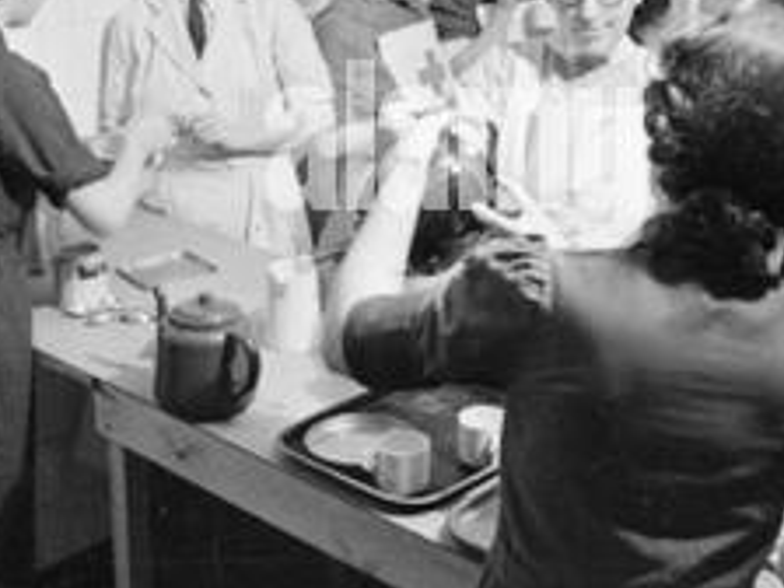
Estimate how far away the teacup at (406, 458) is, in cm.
194.0
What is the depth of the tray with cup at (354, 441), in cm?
203.7
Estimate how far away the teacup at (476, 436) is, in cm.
200.6
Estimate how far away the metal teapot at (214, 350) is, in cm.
215.2
